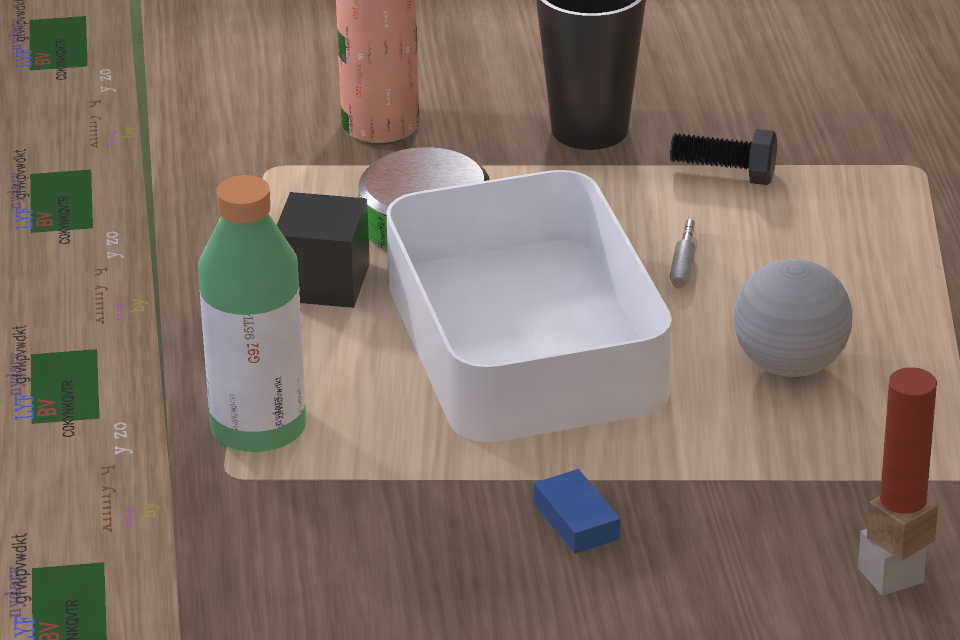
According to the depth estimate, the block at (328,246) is 7 feet from the camera.
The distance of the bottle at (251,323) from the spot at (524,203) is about 1 foot.
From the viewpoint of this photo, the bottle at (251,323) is 6 feet away.
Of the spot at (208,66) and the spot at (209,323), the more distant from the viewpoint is the spot at (208,66).
